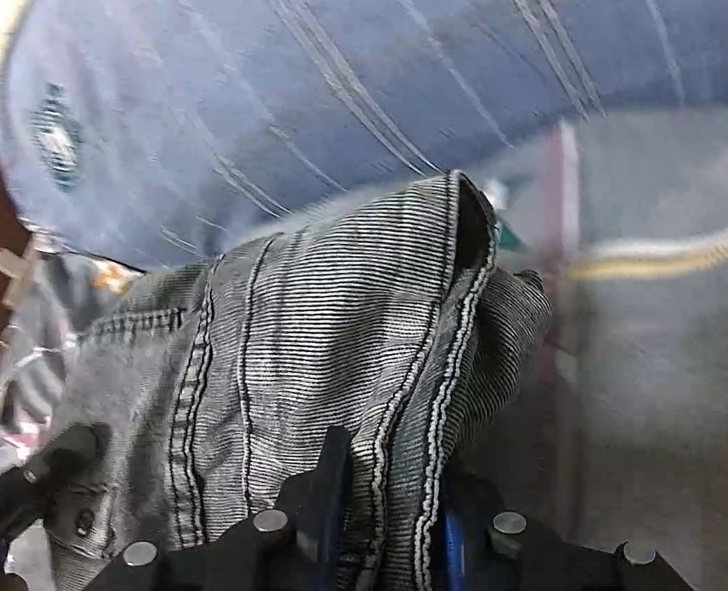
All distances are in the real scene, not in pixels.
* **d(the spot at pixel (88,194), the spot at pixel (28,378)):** 28 cm
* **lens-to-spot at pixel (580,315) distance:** 19 cm
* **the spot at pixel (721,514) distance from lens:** 11 cm
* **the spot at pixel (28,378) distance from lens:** 49 cm
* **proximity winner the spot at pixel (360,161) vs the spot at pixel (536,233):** the spot at pixel (536,233)
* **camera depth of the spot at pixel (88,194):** 50 cm
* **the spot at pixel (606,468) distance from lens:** 15 cm
